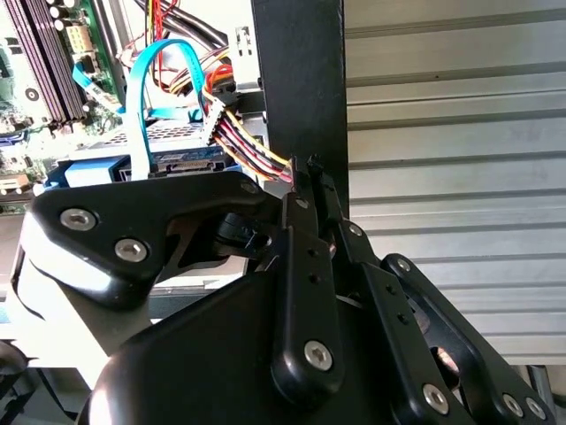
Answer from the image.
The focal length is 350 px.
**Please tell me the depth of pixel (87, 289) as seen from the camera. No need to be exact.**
about 7 cm

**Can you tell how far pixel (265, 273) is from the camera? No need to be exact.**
about 9 cm

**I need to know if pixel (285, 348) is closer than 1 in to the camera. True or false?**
false

